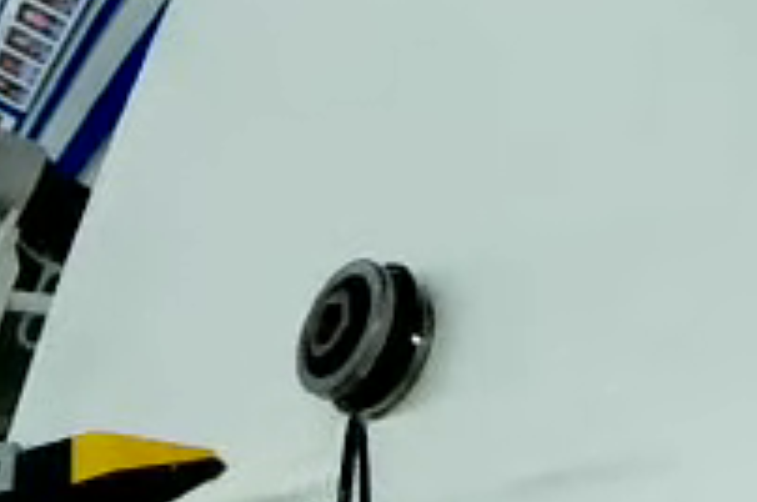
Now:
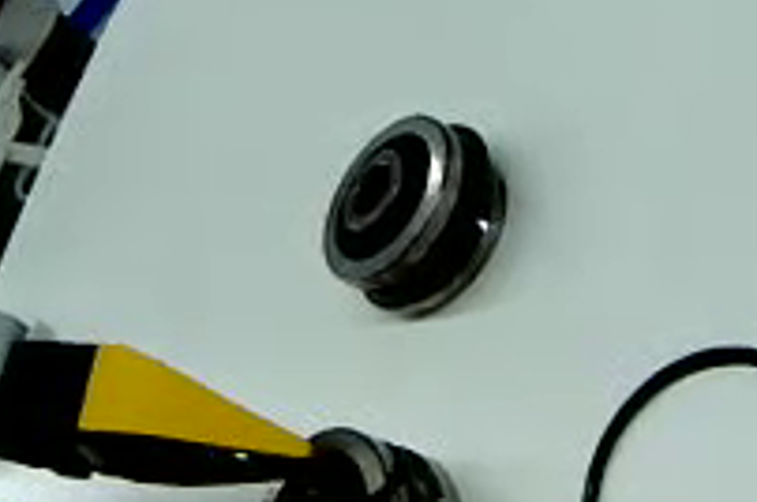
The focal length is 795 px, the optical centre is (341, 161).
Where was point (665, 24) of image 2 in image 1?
[547, 165]
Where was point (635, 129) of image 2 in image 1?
[526, 254]
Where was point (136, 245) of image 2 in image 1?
[145, 381]
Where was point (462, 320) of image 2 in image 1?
[413, 416]
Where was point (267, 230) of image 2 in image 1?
[256, 360]
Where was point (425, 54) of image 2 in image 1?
[371, 201]
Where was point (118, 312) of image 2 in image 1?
hidden
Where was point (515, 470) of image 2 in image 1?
out of view
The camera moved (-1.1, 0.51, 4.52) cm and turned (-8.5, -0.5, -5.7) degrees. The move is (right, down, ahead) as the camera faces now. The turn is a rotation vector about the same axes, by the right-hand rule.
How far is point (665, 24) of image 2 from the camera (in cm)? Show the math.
In image 1: (547, 165)
Lens distortion: too large to triangulate
Depth ≈ 15.4 cm
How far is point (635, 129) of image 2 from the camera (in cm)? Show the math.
In image 1: (526, 254)
Lens distortion: too large to triangulate
Depth ≈ 14.8 cm
